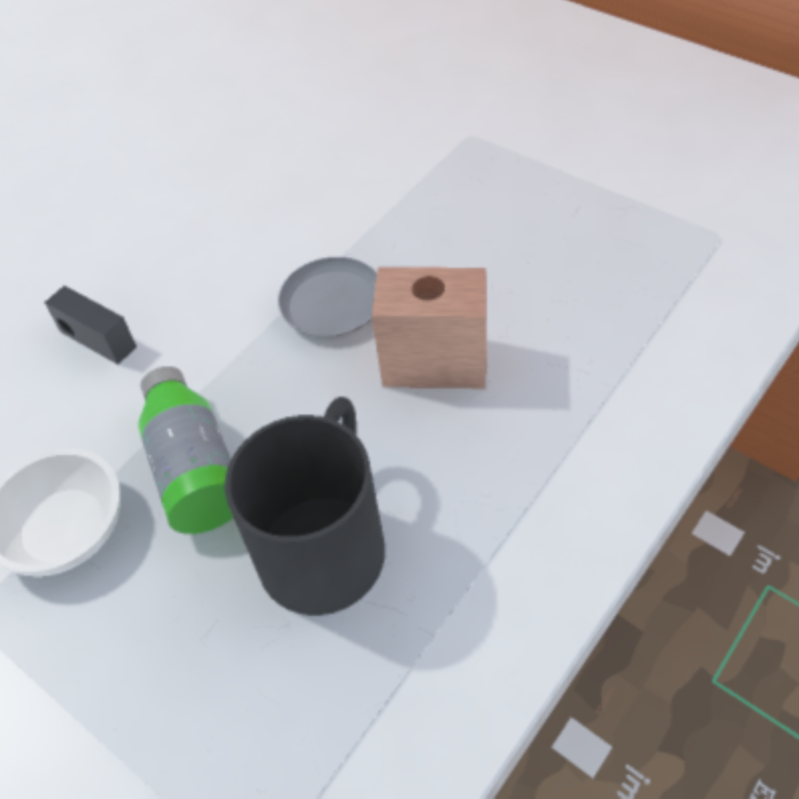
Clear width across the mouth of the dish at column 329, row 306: 7.9 cm
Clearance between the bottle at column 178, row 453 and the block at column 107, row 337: 5.5 cm
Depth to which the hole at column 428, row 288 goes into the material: 1.5 cm
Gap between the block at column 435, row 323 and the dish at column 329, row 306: 1.5 cm
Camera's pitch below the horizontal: 54°
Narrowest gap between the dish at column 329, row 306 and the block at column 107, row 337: 11.0 cm
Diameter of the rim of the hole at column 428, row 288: 2.2 cm
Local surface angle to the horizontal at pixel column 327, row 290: 0°
